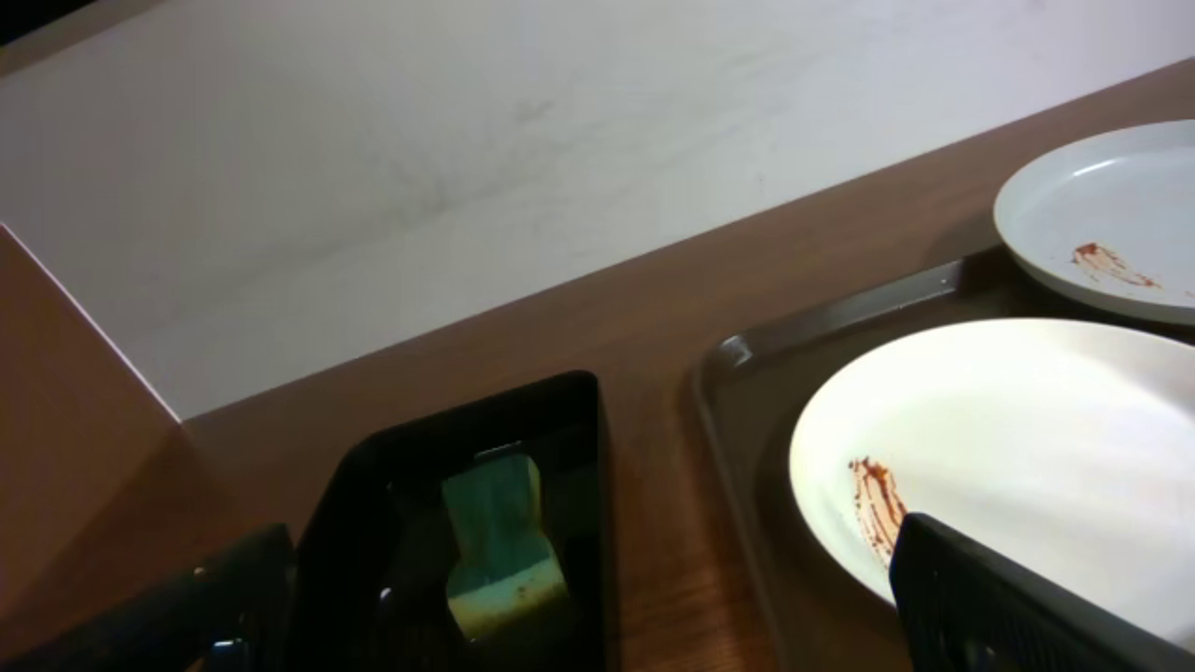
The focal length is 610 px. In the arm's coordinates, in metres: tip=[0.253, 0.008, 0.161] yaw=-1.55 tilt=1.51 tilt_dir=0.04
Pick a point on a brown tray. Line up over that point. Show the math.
Brown tray: at (760, 374)
Going straight down, the gripper lands: below the picture
Error right in the picture: about 0.051 m
Error up in the picture: about 0.263 m
Picture right, in the arm's axes = (cos(yaw), sin(yaw)) = (cos(-1.55), sin(-1.55)) = (0.021, -1.000)
Picture up, in the arm's axes = (-sin(yaw), cos(yaw)) = (1.000, 0.021)
Move = error right * picture right + error up * picture up = 0.051 * (0.021, -1.000) + 0.263 * (1.000, 0.021) = (0.264, -0.045) m
Target = tip + move = (0.253, 0.008) + (0.264, -0.045) = (0.517, -0.037) m
Length of the move = sqrt(0.264^2 + (-0.045)^2) = 0.268 m
Lined up already (within 0.02 m)? 0.268 >= 0.02, so no
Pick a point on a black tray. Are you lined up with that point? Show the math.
Black tray: at (370, 624)
Going straight down, the gripper lands: below the picture
Error right in the picture: about -0.195 m
Error up in the picture: about 0.145 m
Picture right, in the arm's axes = (cos(yaw), sin(yaw)) = (cos(-1.55), sin(-1.55)) = (0.021, -1.000)
Picture up, in the arm's axes = (-sin(yaw), cos(yaw)) = (1.000, 0.021)
Move = error right * picture right + error up * picture up = -0.195 * (0.021, -1.000) + 0.145 * (1.000, 0.021) = (0.141, 0.198) m
Target = tip + move = (0.253, 0.008) + (0.141, 0.198) = (0.394, 0.206) m
Length of the move = sqrt(0.141^2 + 0.198^2) = 0.243 m
Lined up (within 0.02 m)? 0.243 >= 0.02, so no
